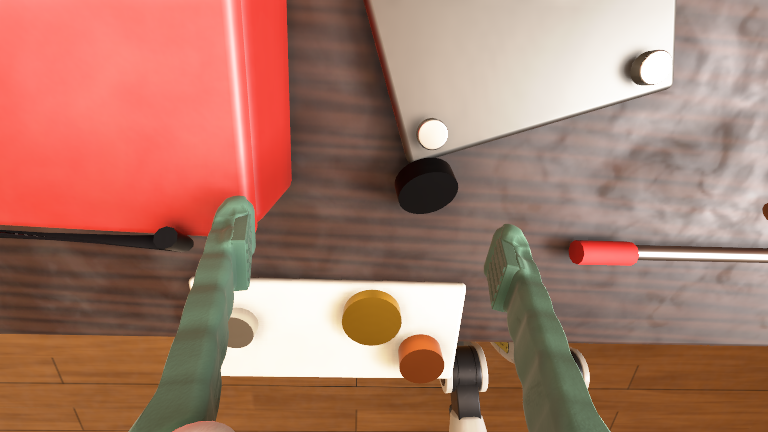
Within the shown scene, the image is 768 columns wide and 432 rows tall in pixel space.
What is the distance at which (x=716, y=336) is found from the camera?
34.9 centimetres

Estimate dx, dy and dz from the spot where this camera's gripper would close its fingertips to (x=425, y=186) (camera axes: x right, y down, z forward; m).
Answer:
(0.036, -0.033, 0.069)

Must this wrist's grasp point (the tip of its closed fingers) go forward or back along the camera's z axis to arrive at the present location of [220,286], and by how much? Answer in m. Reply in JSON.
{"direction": "back", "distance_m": 0.068}

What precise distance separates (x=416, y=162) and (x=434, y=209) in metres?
0.047

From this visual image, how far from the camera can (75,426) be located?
4.661ft

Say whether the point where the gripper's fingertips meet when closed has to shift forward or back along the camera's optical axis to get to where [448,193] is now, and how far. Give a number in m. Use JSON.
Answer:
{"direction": "forward", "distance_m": 0.080}

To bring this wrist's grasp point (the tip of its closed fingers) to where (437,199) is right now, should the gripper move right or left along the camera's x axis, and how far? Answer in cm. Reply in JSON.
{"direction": "right", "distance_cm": 4.8}

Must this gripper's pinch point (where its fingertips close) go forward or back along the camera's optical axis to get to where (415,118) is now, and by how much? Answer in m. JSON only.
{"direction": "forward", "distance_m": 0.059}

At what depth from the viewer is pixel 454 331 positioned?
1.063 ft

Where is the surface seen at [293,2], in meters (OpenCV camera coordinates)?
(-0.063, -0.149, 0.226)

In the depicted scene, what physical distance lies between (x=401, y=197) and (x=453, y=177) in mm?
42

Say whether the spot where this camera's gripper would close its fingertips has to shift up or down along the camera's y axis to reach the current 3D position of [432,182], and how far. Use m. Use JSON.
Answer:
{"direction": "up", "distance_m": 0.036}

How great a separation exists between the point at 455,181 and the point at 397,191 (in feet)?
0.147

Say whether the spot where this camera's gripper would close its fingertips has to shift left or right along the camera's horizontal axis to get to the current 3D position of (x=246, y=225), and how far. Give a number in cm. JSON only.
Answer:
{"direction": "left", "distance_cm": 5.6}

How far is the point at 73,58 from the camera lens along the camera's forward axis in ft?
0.471

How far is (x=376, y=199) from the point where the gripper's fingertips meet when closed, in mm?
108

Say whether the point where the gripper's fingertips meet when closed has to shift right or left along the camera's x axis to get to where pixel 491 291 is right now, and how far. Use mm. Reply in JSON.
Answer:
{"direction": "right", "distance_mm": 57}

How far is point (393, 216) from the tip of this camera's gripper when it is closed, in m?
0.112

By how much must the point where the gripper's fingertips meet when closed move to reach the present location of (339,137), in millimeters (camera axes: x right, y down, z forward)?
(-31, -74, 84)

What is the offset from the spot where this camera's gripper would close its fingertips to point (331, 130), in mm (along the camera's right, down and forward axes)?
(-37, -79, 82)
